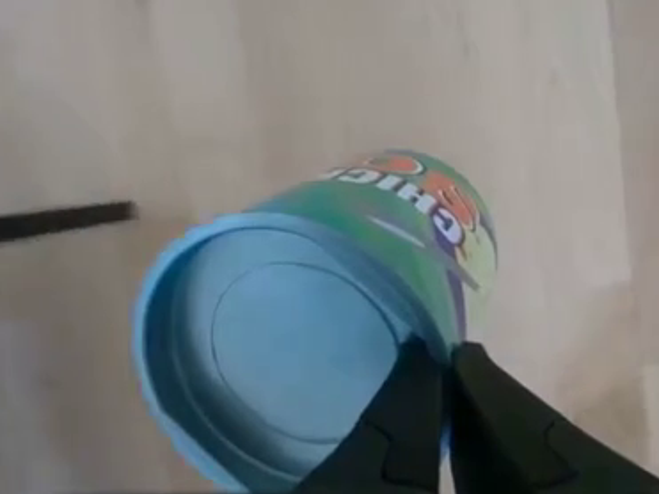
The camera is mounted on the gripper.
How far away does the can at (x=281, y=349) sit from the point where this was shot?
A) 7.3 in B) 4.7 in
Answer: B
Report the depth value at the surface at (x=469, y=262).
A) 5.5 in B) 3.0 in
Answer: A
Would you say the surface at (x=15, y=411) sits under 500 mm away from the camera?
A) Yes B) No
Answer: A
